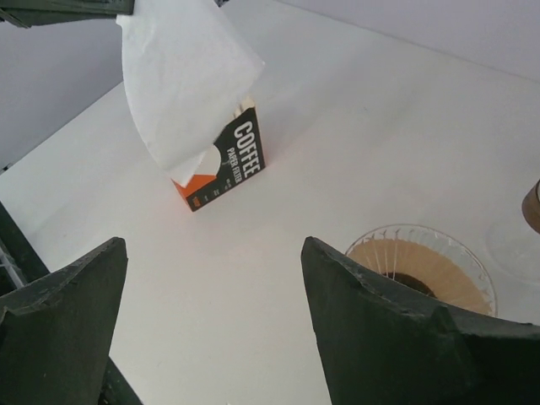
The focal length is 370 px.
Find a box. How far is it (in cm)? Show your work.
Pixel: (229, 164)
Edges: (190, 208), (258, 130)
Size in the image = √((258 − 190)² + (208 − 130)²) = 103 px
True size ≈ 14.9 cm
Depth = focal length × true size / size in the image = 370 × 14.9 / 103 = 53.5 cm
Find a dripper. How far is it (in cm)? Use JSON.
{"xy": [421, 266], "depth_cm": 29.2}
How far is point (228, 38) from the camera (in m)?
0.238
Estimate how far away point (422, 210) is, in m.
0.470
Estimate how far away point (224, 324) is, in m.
0.447
